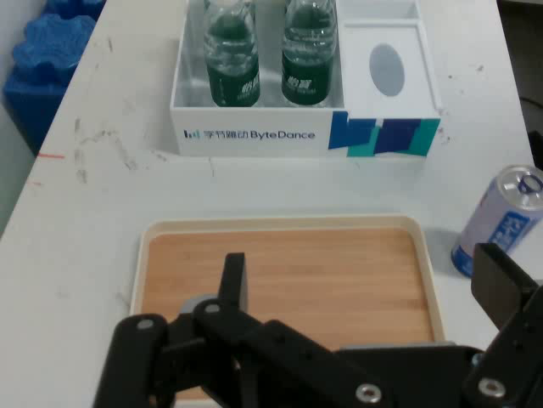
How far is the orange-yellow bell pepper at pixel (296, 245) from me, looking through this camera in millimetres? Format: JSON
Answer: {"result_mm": null}
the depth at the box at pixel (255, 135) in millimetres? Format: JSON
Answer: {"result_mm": 564}
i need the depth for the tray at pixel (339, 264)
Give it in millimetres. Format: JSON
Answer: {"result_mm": 495}
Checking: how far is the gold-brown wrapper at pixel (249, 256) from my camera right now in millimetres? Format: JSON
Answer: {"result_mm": null}
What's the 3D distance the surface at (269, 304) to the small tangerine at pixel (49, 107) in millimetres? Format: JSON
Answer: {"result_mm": null}
